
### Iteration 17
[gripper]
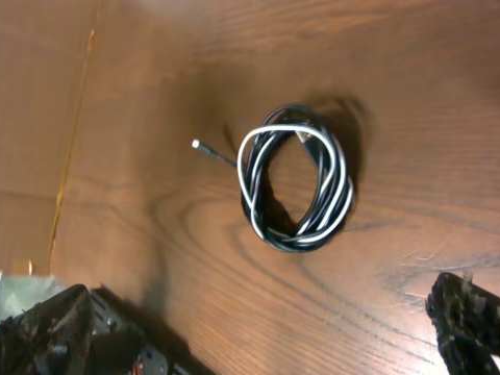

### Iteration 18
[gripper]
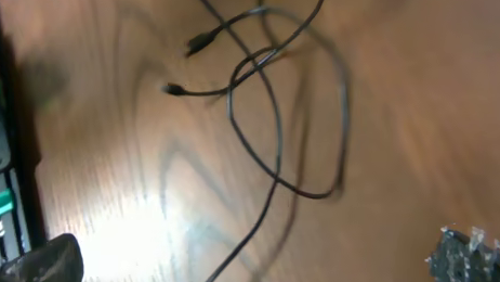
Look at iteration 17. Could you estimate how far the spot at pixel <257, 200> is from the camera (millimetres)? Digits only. 345
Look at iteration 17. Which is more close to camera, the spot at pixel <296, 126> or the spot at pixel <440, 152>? spot at pixel <440, 152>
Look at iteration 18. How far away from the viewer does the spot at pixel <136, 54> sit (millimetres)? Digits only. 427
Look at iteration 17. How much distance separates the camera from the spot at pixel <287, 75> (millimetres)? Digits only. 363
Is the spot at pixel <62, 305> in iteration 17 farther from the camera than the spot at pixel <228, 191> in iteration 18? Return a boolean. false
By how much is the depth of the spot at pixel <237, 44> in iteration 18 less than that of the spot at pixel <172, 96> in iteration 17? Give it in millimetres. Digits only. 125
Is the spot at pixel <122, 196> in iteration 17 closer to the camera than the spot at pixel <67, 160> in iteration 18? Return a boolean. false
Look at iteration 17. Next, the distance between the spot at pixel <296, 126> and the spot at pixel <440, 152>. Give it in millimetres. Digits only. 116
